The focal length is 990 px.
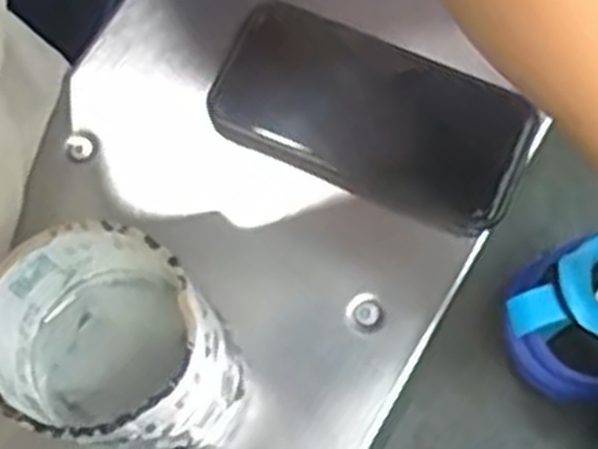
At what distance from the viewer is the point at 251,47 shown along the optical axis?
0.529m

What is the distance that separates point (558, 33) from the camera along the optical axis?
0.990 feet

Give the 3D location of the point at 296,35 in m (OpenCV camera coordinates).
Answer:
(0.000, -0.100, 0.529)

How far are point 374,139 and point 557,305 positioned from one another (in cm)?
14.9

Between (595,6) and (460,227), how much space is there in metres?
0.213

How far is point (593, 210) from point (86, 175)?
275mm

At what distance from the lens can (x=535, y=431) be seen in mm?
489

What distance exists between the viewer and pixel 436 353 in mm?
501

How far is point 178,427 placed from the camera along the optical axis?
0.421 metres

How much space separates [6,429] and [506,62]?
0.337 m

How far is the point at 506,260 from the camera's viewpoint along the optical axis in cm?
50.9

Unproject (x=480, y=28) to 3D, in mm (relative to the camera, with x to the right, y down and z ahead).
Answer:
(59, -64, 321)

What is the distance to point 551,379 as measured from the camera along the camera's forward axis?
45.8 cm

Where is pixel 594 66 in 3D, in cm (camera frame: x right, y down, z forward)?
(9.2, -4.9, 30.2)

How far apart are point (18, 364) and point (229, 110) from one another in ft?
0.552

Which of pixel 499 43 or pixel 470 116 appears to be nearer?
pixel 499 43

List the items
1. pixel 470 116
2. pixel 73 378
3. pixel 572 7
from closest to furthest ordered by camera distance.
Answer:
pixel 572 7 < pixel 73 378 < pixel 470 116

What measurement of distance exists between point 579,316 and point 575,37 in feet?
0.453

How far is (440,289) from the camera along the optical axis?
0.662m

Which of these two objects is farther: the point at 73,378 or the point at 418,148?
the point at 418,148

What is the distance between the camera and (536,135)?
19.78 inches

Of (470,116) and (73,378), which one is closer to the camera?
(73,378)

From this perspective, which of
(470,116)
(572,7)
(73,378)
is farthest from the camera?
(470,116)
